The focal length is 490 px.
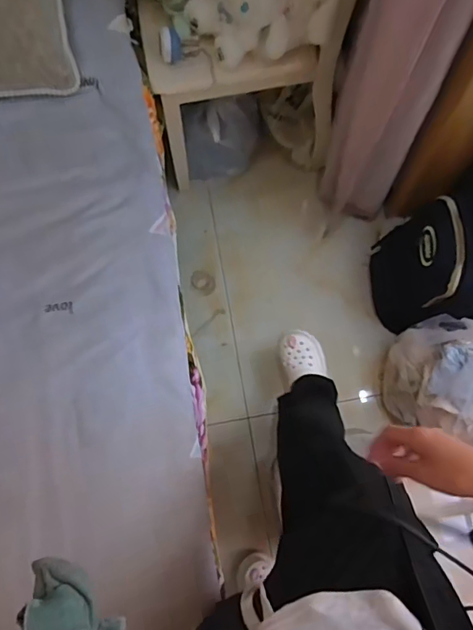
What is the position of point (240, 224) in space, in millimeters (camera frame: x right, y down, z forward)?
(14, -252, 1397)

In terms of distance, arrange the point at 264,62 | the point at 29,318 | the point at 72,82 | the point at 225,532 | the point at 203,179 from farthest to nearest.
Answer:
the point at 203,179, the point at 225,532, the point at 264,62, the point at 72,82, the point at 29,318

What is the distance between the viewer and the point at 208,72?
106.2 cm

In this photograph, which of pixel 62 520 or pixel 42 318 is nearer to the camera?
pixel 62 520

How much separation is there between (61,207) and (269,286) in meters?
0.618

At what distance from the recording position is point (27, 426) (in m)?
0.786

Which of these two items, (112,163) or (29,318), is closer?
(29,318)

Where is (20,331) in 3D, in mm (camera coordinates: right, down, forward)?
(-366, 31, 840)

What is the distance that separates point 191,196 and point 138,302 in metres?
0.580

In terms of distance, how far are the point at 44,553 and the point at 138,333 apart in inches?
14.84

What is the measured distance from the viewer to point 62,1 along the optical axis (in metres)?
0.944

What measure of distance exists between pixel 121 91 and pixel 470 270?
78.8 centimetres

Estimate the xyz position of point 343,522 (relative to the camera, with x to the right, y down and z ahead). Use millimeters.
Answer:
(119, 232, 520)

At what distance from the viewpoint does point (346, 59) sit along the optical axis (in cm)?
108.2

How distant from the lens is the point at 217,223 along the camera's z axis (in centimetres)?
139.5

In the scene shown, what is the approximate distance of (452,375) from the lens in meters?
1.044

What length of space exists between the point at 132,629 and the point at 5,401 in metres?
0.408

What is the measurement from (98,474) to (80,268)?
0.365 meters

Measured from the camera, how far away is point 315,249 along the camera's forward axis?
135.6cm

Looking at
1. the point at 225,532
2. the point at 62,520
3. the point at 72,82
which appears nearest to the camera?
the point at 62,520

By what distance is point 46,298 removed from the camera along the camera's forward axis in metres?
0.865

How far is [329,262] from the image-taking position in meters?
1.350
